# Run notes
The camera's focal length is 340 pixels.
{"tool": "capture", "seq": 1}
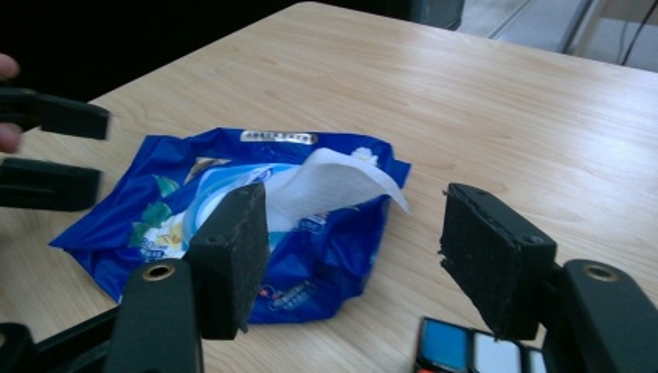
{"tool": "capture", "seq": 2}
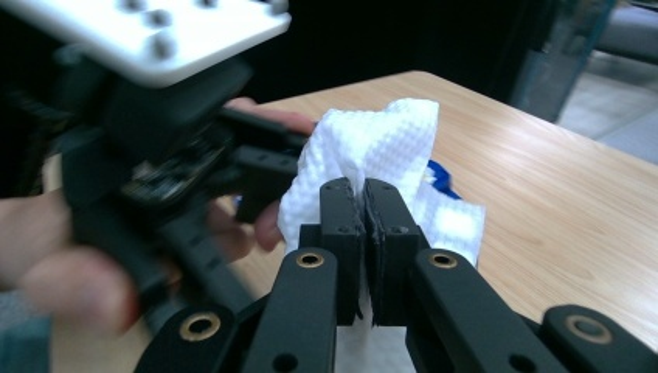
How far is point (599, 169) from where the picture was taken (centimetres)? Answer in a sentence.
From the viewpoint of this photo, point (599, 169) is 39.1 cm away.
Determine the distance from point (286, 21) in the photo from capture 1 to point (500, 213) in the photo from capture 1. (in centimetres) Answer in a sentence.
Measured in 3D, the distance from point (286, 21) in the photo from capture 1 to point (500, 213) in the photo from capture 1 is 51.2 cm.
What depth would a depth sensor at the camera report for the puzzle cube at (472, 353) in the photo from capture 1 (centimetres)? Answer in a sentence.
Looking through the camera, the puzzle cube at (472, 353) in the photo from capture 1 is about 12.3 cm away.
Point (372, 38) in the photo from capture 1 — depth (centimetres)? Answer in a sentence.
The estimated depth of point (372, 38) in the photo from capture 1 from the camera is 44.7 cm.
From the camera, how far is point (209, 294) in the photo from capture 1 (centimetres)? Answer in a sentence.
The range from the camera to point (209, 294) in the photo from capture 1 is 6.9 cm.
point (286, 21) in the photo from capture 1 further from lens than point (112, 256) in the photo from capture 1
yes
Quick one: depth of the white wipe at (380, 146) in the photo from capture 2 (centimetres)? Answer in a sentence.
The range from the camera to the white wipe at (380, 146) in the photo from capture 2 is 13.4 cm.
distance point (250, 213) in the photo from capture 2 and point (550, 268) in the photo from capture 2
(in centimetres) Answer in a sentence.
Taking depth into account, point (250, 213) in the photo from capture 2 and point (550, 268) in the photo from capture 2 are 24.7 cm apart.
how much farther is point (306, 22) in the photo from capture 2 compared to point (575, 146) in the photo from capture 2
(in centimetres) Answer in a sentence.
From the camera, point (306, 22) in the photo from capture 2 is more distant than point (575, 146) in the photo from capture 2 by 63.9 cm.
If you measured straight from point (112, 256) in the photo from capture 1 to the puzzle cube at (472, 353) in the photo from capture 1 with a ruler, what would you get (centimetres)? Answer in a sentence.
The puzzle cube at (472, 353) in the photo from capture 1 lies at a distance from point (112, 256) in the photo from capture 1 of about 21.2 cm.
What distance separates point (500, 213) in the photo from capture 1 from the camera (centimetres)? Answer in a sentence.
The distance between the camera and point (500, 213) in the photo from capture 1 comes out to 8.0 cm.
